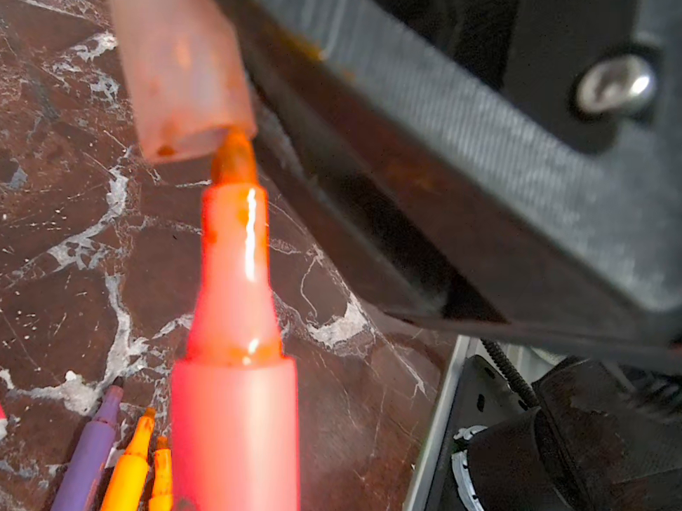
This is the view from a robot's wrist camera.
Say which is more distant from the camera: the spot at pixel (46, 17) or the spot at pixel (216, 262).
spot at pixel (46, 17)
What's the distance from my viewpoint to the spot at pixel (417, 369) in cm? Just the number.
38.5
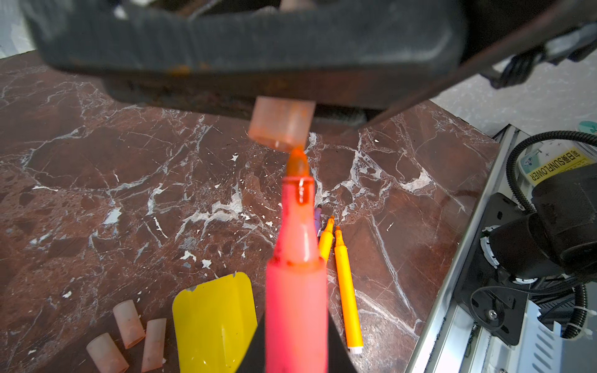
Say which is more distant from the camera: the spot at pixel (54, 180) or the spot at pixel (57, 82).
spot at pixel (57, 82)
What's the distance from my viewpoint to the spot at pixel (91, 207) in cm? Just the number.
24.9
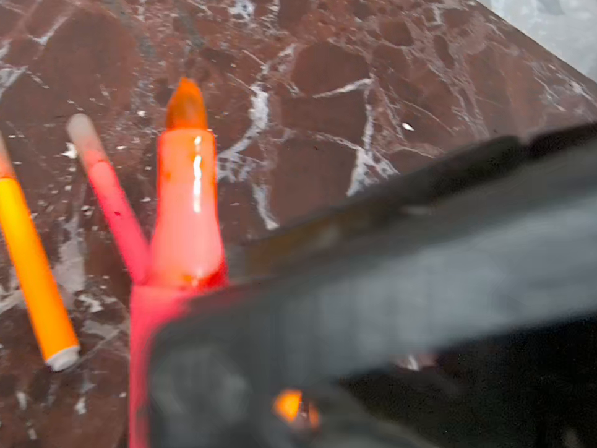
Say which is more distant from the camera: the spot at pixel (34, 49) or the spot at pixel (463, 95).
spot at pixel (463, 95)
What's the distance from my viewpoint to the spot at pixel (106, 26) in cm? Just the number.
27.8
